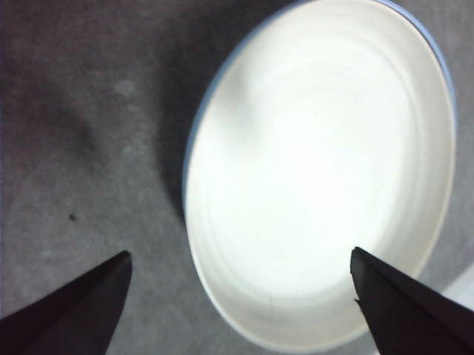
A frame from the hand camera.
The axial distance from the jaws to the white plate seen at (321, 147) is 0.098 m.
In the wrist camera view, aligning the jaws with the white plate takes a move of 0.048 m right and 0.015 m up.
